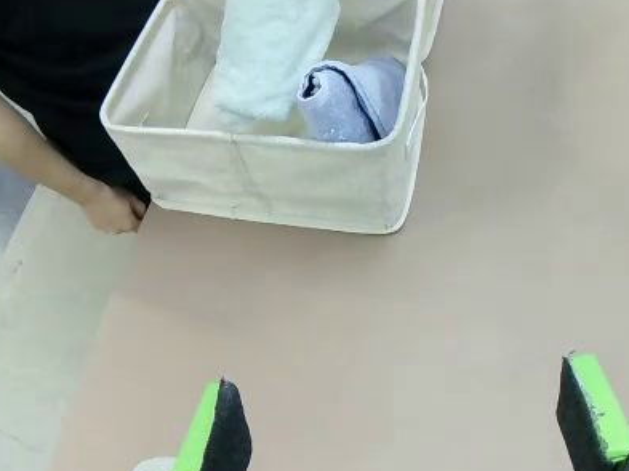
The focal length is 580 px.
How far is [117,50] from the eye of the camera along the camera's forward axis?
708 mm

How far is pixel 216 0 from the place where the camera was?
62.3 centimetres

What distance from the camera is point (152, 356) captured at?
0.548m

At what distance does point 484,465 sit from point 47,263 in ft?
5.114

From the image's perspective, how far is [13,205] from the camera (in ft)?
5.995

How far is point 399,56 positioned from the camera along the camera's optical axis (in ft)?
2.091

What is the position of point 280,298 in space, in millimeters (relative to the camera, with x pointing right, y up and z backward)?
(-33, -61, -556)

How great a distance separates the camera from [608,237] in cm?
52.7

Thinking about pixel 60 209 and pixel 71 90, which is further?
pixel 60 209

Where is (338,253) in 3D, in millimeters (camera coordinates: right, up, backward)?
(23, -18, -567)

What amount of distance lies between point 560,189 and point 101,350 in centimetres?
49.8

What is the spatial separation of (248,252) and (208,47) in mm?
278

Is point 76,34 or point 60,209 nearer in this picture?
point 76,34

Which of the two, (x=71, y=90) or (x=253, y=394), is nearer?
(x=253, y=394)

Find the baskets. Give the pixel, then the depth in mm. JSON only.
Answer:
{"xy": [264, 156], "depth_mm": 489}

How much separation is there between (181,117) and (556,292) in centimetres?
45.1

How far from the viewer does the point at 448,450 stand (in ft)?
1.528

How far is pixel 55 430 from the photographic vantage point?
1.412m
